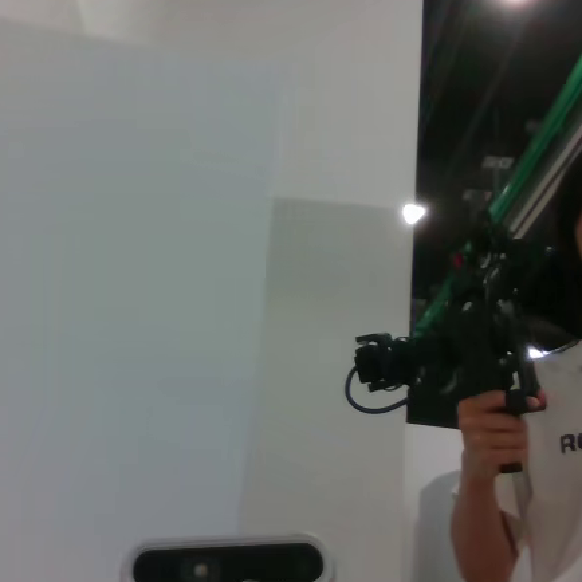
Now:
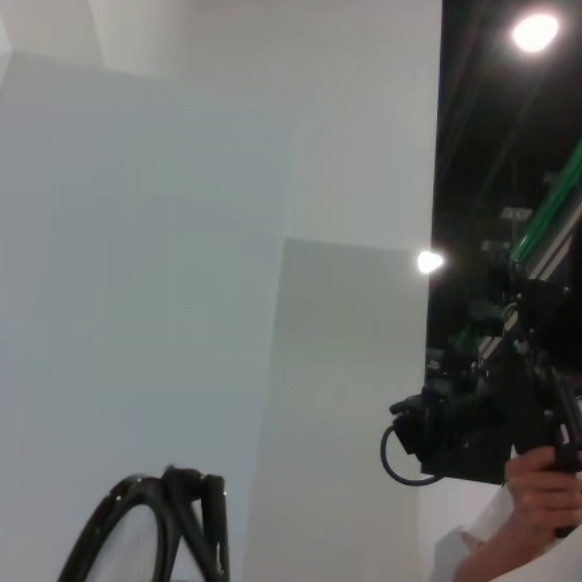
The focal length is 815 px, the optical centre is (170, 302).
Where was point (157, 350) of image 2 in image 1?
[147, 322]
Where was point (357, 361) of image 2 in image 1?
[343, 318]
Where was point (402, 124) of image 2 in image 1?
[386, 76]
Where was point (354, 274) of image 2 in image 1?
[339, 231]
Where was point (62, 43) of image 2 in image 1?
[40, 4]
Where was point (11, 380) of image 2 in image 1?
[2, 356]
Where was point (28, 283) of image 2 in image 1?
[16, 258]
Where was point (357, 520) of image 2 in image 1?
[345, 475]
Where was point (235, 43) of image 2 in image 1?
out of view
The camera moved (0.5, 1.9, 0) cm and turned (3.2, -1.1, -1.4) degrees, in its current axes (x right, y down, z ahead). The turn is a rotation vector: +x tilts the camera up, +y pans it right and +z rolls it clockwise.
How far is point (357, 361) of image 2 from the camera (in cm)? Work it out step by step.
Same point in image 1: (343, 318)
Lens distortion: small
Without the rotation = (343, 318) rotated by (-3.2, 1.1, 1.4) degrees = (359, 368)
Parallax in y = 368 - 361 = 7 px, too small to triangulate
Depth: about 200.6 cm
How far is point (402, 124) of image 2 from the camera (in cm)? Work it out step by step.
Same point in image 1: (386, 76)
Lens distortion: small
Without the rotation = (386, 76) rotated by (-3.2, 1.1, 1.4) degrees = (405, 129)
Parallax in y = 129 - 124 = 5 px, too small to triangulate
Depth: about 241.0 cm
